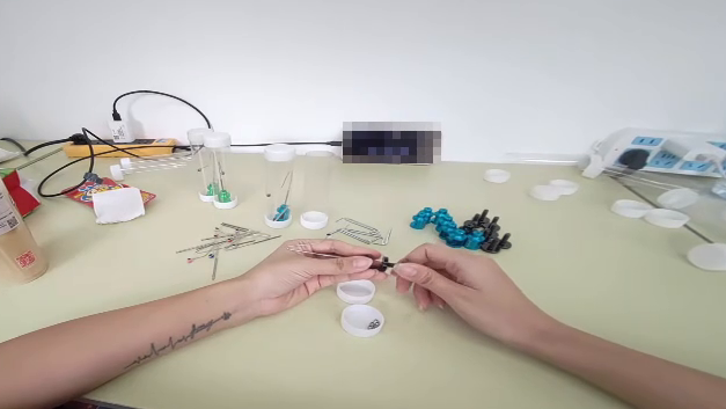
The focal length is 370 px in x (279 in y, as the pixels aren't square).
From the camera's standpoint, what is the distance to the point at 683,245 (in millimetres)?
517

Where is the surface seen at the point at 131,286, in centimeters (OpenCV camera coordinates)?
(-23.2, 11.1, 32.0)

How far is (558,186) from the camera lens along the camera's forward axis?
0.63 metres

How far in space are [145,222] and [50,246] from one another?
0.12 metres

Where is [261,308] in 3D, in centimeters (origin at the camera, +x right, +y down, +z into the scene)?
(-8.4, 11.8, 29.5)

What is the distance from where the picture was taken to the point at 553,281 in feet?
1.40

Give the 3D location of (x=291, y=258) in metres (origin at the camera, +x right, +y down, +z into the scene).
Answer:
(-0.061, 0.062, 0.314)

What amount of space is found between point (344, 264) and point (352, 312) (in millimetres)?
56

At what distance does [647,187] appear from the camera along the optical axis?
0.69 meters

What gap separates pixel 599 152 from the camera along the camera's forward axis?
2.351 ft

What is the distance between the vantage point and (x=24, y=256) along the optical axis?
0.28 m

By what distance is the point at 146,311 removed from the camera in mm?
237

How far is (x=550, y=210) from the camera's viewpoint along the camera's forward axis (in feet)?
1.89

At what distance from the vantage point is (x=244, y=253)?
39.7cm

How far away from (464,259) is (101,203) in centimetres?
46.3
